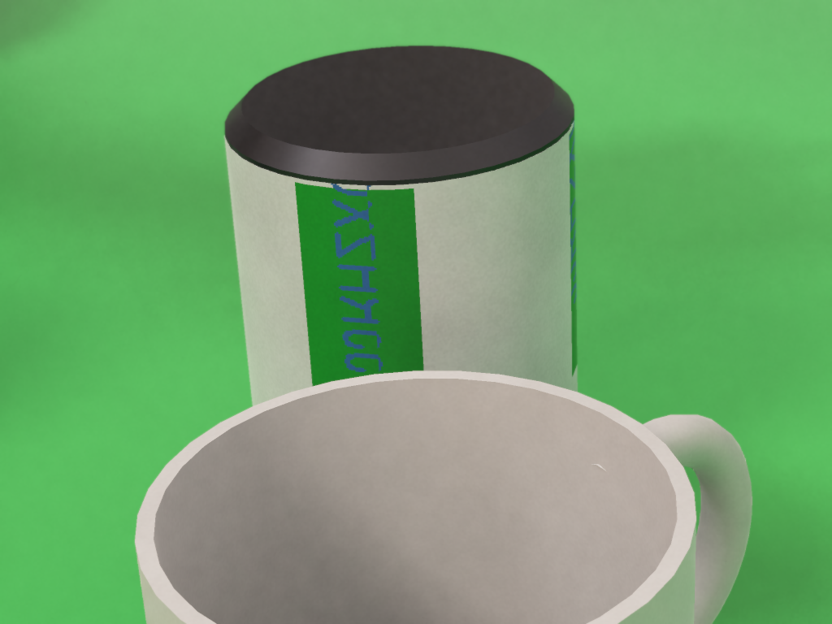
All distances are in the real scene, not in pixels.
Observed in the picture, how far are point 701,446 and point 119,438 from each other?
194 mm

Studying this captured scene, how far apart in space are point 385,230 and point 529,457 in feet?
0.177

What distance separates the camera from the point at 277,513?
335 millimetres

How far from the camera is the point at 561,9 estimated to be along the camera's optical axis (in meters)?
0.792

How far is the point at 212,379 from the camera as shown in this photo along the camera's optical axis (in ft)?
1.649

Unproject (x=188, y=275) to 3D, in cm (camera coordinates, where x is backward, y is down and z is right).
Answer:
(-56.4, -1.1, -7.1)

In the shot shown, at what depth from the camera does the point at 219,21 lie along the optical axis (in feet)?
2.627

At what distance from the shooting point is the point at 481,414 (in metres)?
0.334

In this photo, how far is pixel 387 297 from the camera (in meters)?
0.359

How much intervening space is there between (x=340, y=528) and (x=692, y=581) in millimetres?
81

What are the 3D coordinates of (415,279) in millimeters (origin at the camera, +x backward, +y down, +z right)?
(-357, -7, 0)

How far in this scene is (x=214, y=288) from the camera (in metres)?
0.555

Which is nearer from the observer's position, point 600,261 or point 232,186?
point 232,186

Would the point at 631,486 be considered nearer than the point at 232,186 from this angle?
Yes

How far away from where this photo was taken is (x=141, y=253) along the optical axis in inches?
22.88

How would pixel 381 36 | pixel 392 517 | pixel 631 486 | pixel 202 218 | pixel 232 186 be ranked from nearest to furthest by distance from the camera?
pixel 631 486 → pixel 392 517 → pixel 232 186 → pixel 202 218 → pixel 381 36

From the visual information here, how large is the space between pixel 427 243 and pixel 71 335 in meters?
0.206

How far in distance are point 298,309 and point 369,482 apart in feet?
0.148

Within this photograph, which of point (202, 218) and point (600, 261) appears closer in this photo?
point (600, 261)

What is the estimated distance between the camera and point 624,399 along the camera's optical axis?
0.481 metres

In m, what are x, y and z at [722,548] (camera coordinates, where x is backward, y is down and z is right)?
(-0.351, 0.046, 0.060)

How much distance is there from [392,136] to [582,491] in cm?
8.2

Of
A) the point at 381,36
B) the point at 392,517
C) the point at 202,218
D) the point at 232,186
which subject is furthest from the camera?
the point at 381,36
